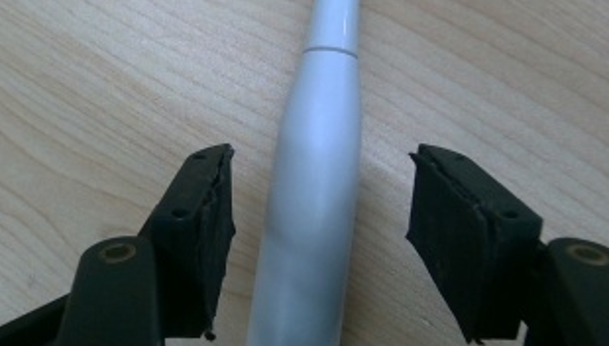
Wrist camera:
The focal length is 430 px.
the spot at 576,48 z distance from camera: 136 mm.
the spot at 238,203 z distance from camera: 131 mm.
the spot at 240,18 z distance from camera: 133 mm.
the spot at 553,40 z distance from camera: 136 mm.
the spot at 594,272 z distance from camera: 64 mm.
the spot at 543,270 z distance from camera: 69 mm.
